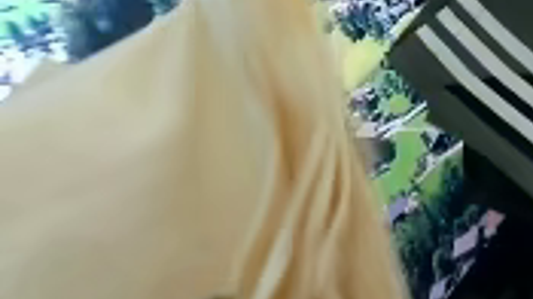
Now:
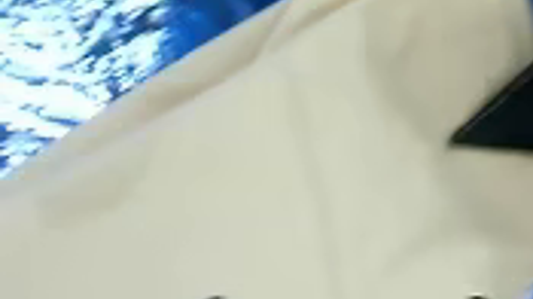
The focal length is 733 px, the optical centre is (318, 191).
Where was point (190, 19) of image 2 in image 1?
out of view
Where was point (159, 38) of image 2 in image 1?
out of view
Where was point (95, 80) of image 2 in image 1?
out of view
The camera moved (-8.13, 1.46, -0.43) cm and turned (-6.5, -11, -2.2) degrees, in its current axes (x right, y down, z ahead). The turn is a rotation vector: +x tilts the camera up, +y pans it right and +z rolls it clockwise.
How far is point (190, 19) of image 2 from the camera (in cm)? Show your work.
Match in image 1: out of view, so can't triangulate
Depth by eye ≈ 28.6 cm
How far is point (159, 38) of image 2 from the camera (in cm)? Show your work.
Match in image 1: out of view, so can't triangulate
Depth by eye ≈ 27.9 cm
